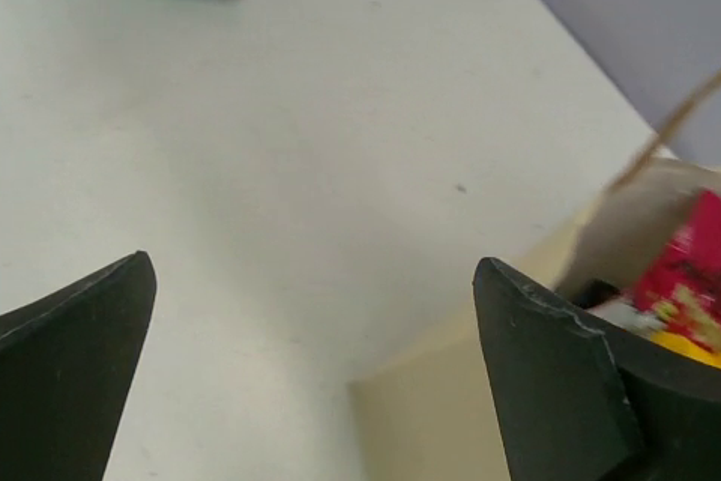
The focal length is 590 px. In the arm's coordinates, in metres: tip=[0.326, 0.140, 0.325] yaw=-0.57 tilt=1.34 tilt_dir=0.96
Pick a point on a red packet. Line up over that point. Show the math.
Red packet: pixel (720, 293)
Spot straight below the gripper: (249, 408)
Gap right in the image ≈ 0.203 m
Gap up in the image ≈ 0.032 m
Image right, in the arm's axes = (cos(yaw), sin(yaw)) = (cos(-0.57), sin(-0.57)) = (0.842, -0.540)
Image up, in the arm's axes = (-sin(yaw), cos(yaw)) = (0.540, 0.842)
Move = gap right × image right + gap up × image up = 0.203 × (0.842, -0.540) + 0.032 × (0.540, 0.842) = (0.188, -0.083) m
Target = tip + move = (0.326, 0.140) + (0.188, -0.083) = (0.514, 0.057) m
Distance to move = √(0.188² + (-0.083)²) = 0.206 m
Already lined up (within 0.02 m)? 0.206 ≥ 0.02, so no
